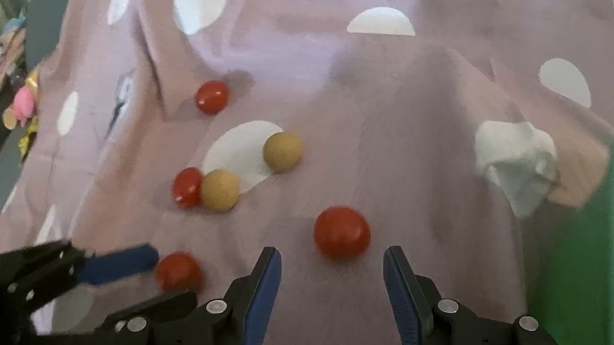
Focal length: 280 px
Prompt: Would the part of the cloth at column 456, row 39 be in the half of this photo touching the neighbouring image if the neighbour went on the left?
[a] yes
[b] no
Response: b

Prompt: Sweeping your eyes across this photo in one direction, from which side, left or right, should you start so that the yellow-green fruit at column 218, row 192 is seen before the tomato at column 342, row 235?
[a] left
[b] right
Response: a

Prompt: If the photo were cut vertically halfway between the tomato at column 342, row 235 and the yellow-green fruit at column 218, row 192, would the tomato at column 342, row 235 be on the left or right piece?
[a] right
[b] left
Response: a

